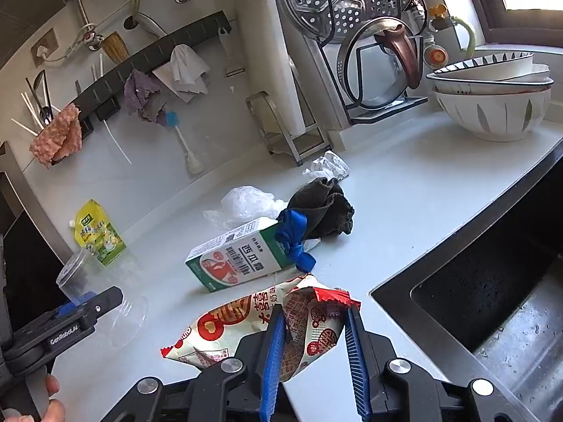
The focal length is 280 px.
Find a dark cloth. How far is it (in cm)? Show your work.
Position in the image: (329, 213)
Edges: (307, 184), (334, 234)
Size in the image = √((334 - 307)² + (234 - 184)²) = 57 px
Physical size ≈ 5.9 cm
Depth = focal length · physical size / size in the image = 280 · 5.9 / 57 = 29.0 cm
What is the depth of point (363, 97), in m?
0.453
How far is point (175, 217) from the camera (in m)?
0.626
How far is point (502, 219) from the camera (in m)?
0.224
